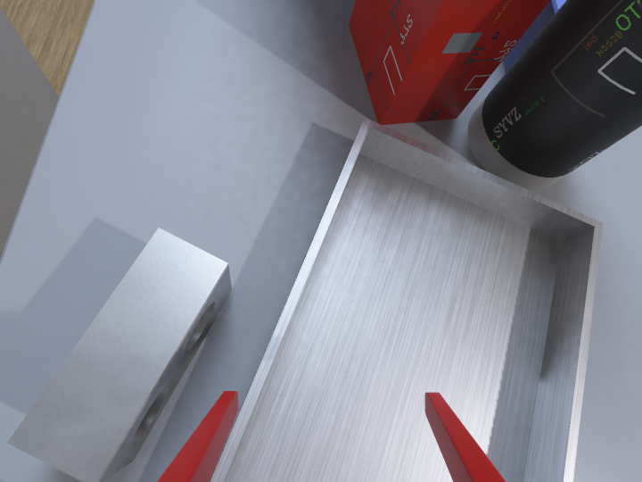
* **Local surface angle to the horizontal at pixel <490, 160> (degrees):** 90 degrees
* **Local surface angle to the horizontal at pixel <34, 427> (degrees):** 0 degrees
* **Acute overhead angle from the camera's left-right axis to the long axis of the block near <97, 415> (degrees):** 65 degrees
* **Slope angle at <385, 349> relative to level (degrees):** 0 degrees
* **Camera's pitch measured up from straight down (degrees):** 22 degrees
